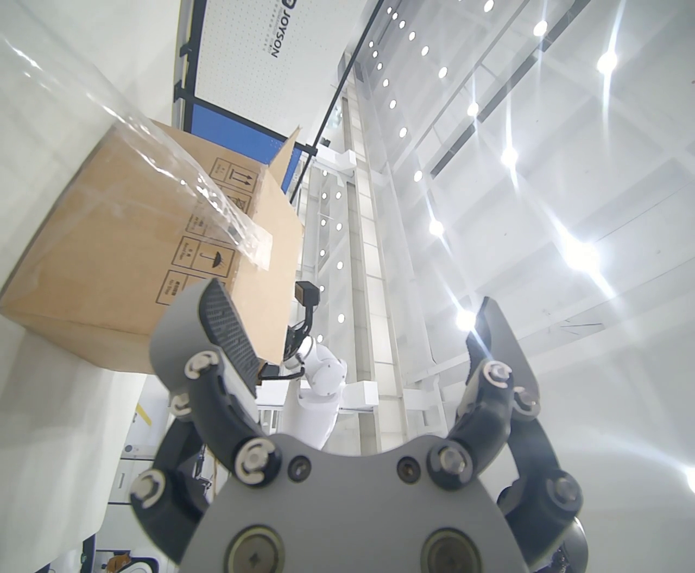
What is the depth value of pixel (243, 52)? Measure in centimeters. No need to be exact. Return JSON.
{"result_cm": 172}
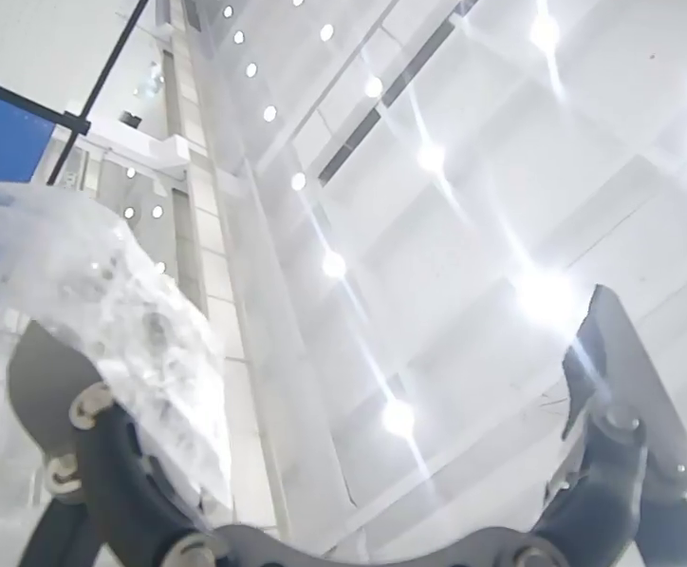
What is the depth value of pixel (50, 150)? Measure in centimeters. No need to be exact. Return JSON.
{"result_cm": 217}
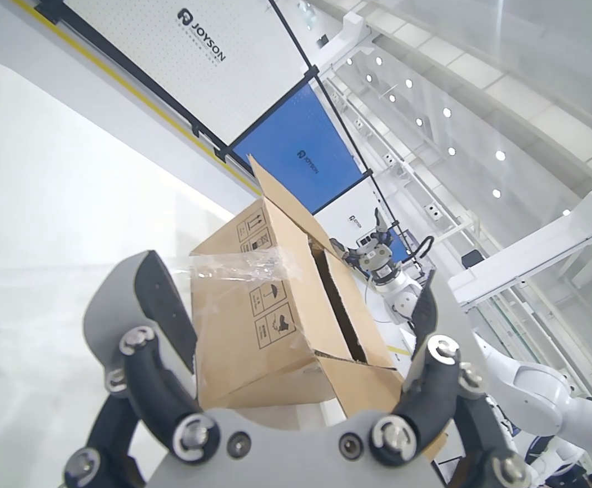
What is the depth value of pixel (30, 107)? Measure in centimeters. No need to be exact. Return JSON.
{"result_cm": 32}
